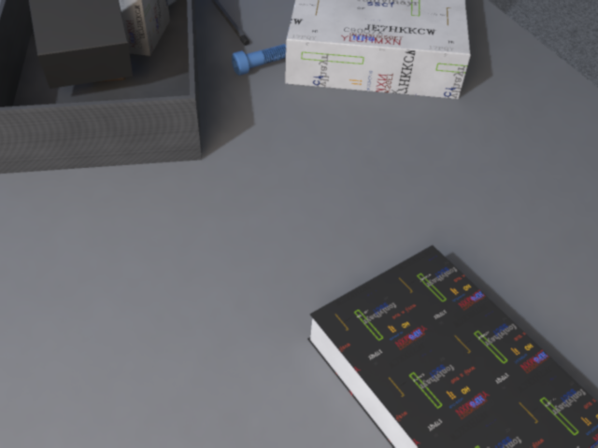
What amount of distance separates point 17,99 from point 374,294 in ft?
1.448

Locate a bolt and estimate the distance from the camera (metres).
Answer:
[256, 58], 0.702 metres

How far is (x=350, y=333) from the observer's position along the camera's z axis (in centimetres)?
45.9

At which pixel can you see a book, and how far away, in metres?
(449, 365), 0.446 metres

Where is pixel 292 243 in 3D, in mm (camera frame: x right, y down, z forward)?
(-5, 17, 557)

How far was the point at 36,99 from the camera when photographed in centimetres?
66.8

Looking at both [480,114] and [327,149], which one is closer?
[327,149]

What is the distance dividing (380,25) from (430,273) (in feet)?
1.012

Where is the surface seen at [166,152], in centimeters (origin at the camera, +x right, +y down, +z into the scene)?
(-12.6, -6.8, 60.7)

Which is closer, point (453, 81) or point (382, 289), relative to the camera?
point (382, 289)

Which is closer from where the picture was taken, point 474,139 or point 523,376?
point 523,376

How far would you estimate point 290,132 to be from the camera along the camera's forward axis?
0.651 meters

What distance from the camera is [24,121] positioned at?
55.7cm

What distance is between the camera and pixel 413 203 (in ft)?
1.944

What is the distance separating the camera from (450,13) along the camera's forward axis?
0.699 m

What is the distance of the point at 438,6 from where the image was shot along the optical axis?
0.709m

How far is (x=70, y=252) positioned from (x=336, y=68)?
1.089ft

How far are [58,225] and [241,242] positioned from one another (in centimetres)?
16.5

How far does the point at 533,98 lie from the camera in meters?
0.698
